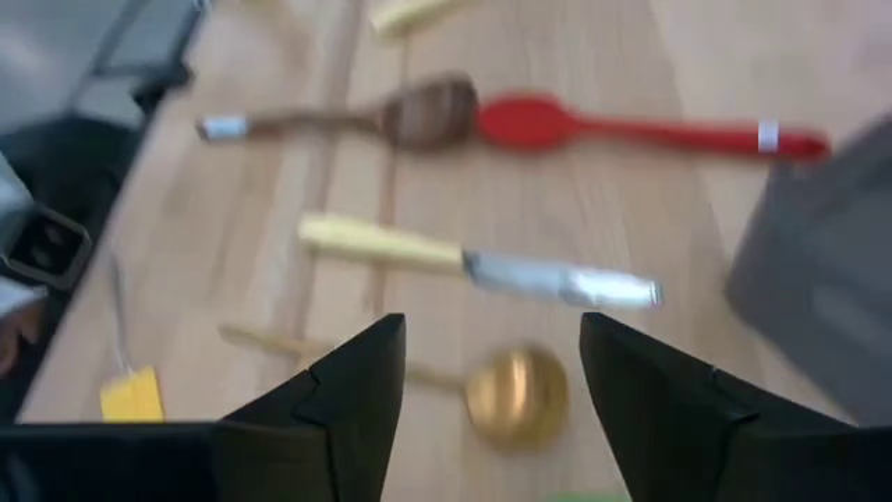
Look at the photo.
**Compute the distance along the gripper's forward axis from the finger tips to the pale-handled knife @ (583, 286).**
4.9in.

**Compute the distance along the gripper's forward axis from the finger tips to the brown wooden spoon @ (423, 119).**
8.7in.

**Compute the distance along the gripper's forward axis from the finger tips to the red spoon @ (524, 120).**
8.1in.

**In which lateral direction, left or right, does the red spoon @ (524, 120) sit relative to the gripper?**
Right.

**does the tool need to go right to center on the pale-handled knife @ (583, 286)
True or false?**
True.

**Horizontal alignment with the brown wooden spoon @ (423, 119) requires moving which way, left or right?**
Left.

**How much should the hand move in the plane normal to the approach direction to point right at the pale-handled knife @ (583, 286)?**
2.4in right / 1.8in down.

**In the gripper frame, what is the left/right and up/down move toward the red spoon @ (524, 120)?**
1.5in right / 1.3in up.

